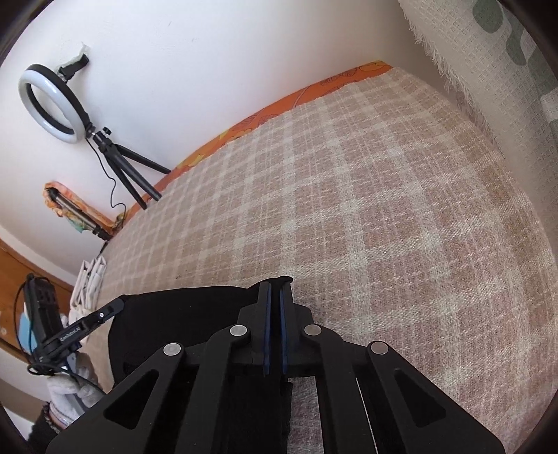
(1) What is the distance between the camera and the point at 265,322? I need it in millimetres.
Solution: 82 millimetres
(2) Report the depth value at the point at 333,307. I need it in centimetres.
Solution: 11.5 centimetres
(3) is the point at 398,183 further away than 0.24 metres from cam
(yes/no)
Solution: no
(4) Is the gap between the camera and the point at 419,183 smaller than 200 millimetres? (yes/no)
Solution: yes
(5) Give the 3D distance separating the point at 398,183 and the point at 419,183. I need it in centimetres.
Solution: 1.5 centimetres
